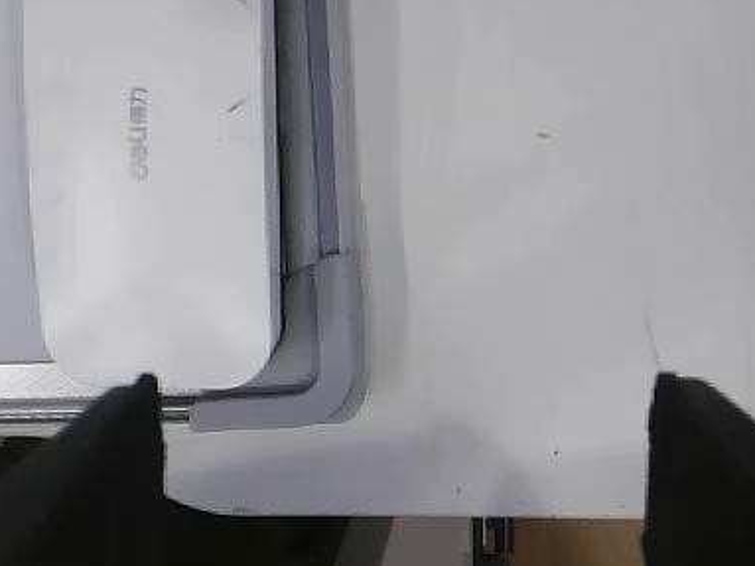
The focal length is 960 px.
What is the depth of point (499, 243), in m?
0.282
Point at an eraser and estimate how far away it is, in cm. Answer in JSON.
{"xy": [152, 131], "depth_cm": 24.3}
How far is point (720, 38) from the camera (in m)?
0.268
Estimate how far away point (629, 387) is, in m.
0.282
